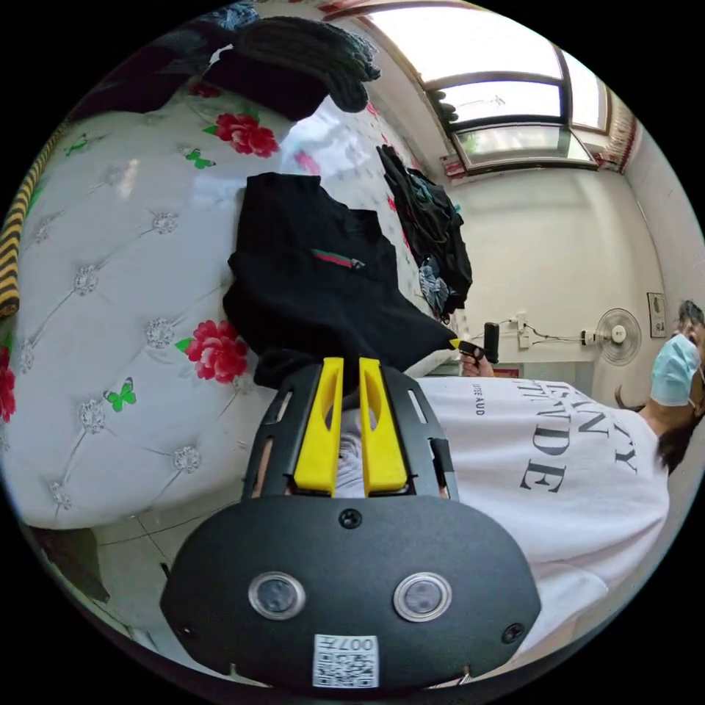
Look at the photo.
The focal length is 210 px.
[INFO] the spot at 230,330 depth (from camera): 29 cm
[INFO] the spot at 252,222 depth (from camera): 28 cm
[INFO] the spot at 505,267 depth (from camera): 180 cm
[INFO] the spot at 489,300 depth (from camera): 202 cm
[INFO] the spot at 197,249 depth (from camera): 24 cm
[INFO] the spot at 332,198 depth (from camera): 48 cm
